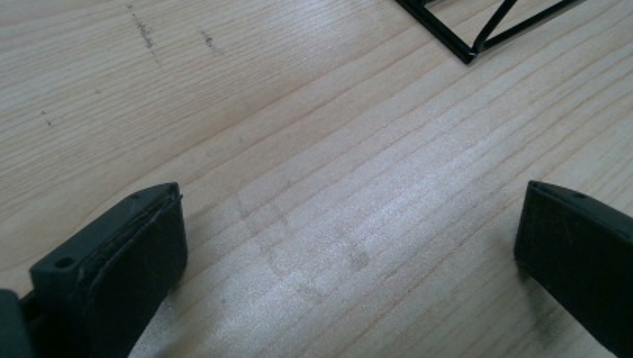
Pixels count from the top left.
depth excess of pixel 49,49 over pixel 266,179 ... 1.0 inches
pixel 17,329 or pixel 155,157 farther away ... pixel 155,157
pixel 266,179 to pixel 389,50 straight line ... 2.8 inches
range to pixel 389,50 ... 5.3 inches
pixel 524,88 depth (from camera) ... 4.9 inches
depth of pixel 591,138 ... 4.6 inches
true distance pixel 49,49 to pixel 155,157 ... 2.9 inches
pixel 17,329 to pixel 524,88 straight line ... 6.0 inches
